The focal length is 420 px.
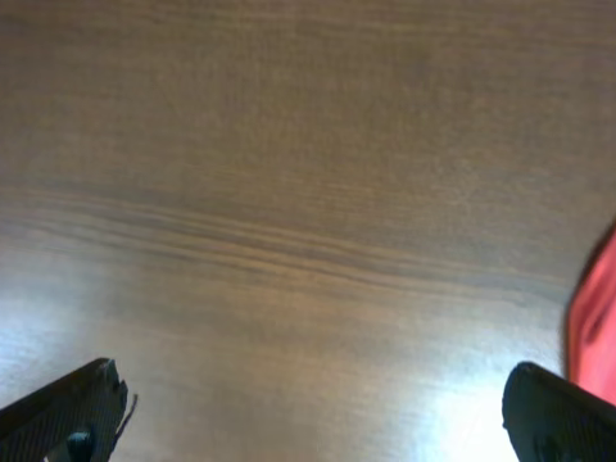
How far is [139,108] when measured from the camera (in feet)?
1.029

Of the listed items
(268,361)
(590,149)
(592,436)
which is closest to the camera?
(592,436)

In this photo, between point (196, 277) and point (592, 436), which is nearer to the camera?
point (592, 436)

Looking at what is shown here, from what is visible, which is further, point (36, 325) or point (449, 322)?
point (36, 325)

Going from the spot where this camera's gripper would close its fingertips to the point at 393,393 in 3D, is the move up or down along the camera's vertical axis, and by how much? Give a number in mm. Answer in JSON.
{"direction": "down", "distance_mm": 89}

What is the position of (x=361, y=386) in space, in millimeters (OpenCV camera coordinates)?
(41, 120, 319)

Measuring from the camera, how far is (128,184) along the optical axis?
32.2cm

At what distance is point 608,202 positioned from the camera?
10.91 inches

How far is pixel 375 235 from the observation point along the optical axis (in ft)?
0.989

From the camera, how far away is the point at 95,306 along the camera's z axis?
0.340 m

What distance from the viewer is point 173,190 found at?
31.8 centimetres

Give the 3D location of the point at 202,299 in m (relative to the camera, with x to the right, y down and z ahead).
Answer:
(-0.082, 0.054, 0.327)

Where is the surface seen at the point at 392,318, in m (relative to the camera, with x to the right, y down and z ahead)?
(0.063, 0.065, 0.308)

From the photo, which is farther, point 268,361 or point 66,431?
point 268,361

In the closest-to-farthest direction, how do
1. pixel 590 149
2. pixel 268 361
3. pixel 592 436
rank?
1. pixel 592 436
2. pixel 590 149
3. pixel 268 361

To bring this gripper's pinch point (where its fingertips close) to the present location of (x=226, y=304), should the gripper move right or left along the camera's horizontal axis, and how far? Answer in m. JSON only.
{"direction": "left", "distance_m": 0.064}

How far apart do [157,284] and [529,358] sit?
0.938ft

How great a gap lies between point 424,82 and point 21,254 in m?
0.344

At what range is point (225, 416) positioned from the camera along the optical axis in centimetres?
33.8

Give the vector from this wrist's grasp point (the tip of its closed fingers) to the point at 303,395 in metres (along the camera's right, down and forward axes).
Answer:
(-0.004, 0.095, 0.231)

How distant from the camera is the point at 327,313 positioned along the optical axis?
1.031ft

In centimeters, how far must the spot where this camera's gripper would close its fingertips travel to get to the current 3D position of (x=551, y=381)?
4.9

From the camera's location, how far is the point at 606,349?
0.893 ft

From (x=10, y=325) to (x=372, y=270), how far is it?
0.308 metres

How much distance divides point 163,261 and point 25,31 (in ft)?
0.671

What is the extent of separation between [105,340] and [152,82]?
210mm

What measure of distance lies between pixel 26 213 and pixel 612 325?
442mm
